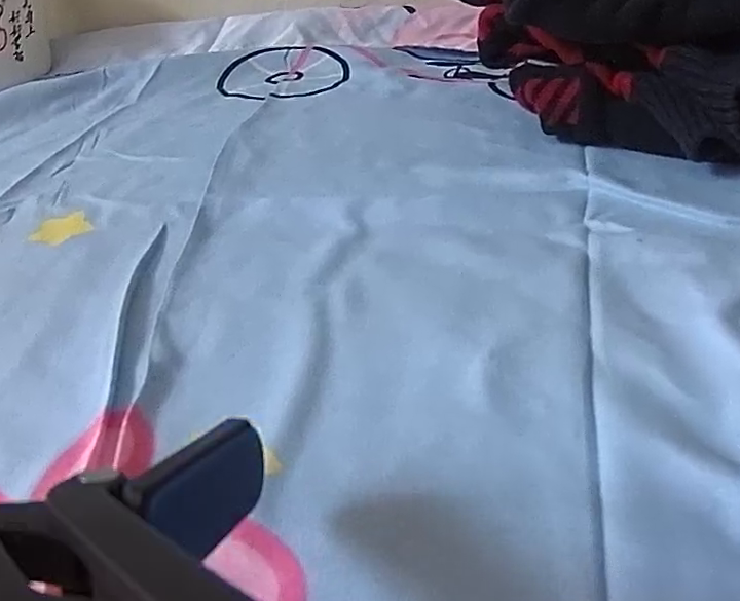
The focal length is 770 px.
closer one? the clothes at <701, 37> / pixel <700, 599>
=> pixel <700, 599>
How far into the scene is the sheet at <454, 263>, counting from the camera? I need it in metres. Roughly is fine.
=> 0.25 m
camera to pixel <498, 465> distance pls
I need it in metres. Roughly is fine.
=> 0.17 m
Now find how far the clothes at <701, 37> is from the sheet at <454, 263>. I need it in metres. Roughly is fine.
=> 0.14 m
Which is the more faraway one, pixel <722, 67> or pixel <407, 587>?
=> pixel <722, 67>
